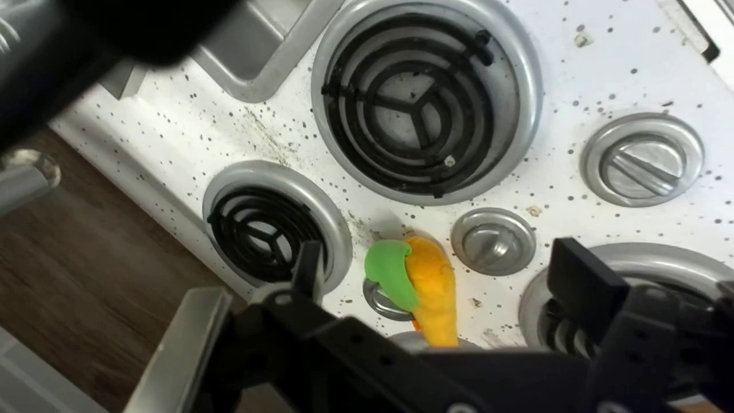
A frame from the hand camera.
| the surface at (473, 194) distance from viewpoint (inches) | 10.0 |
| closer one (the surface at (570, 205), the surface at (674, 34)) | surface at (674, 34) |
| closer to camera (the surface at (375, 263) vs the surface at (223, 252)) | surface at (375, 263) |
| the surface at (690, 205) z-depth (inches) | 8.7 |
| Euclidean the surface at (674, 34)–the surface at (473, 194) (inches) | 4.7 |
